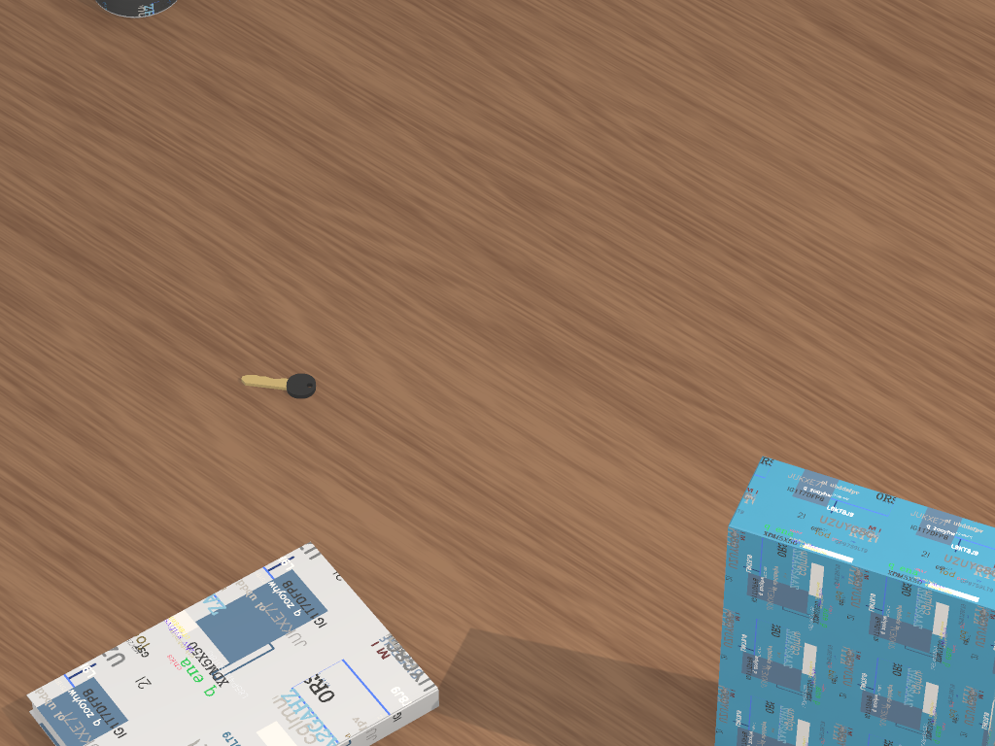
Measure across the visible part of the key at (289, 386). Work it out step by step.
Actual span ≈ 4.1 cm
Edge pixels: (252, 386), (315, 386)
Span in pixels = 315 − 252 = 63 px
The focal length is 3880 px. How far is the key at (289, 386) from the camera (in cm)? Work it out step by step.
Depth = focal length × actual span / span in pixels = 3880 × 4.1 / 63 = 252.5 cm
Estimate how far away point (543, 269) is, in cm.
260.7
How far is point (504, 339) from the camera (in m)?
2.565
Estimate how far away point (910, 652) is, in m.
2.190
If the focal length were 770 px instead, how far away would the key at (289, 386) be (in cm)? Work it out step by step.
Depth = focal length × actual span / span in pixels = 770 × 4.1 / 63 = 50.1 cm
